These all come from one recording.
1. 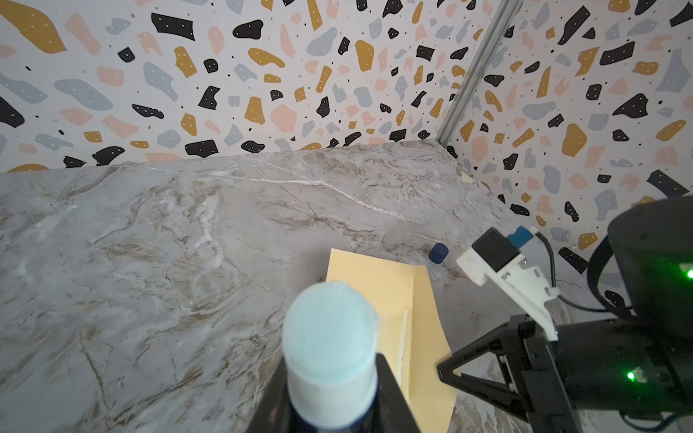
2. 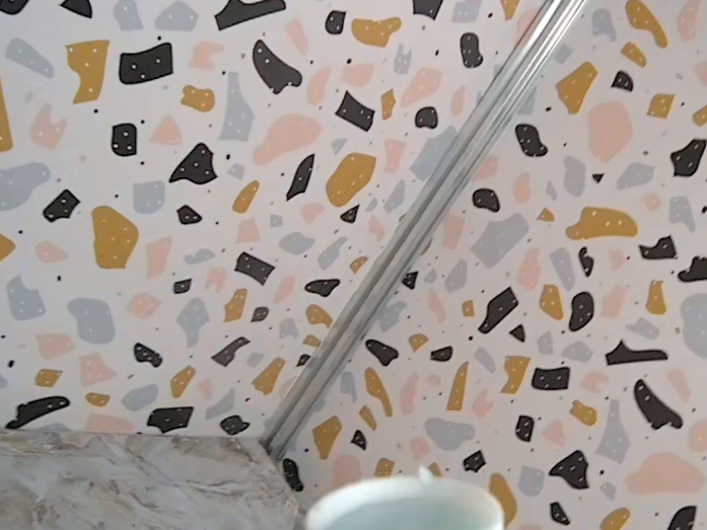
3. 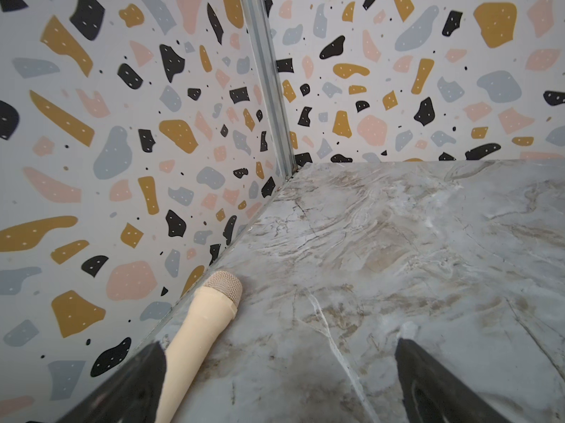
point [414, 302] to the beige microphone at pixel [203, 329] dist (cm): 20.6
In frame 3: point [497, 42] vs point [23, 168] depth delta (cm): 13.0
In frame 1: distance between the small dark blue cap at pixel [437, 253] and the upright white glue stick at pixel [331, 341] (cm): 42.0
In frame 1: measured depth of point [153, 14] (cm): 36.6
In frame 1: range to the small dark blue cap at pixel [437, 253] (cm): 44.7
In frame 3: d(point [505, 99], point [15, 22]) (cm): 61.5
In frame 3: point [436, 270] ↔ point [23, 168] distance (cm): 42.8
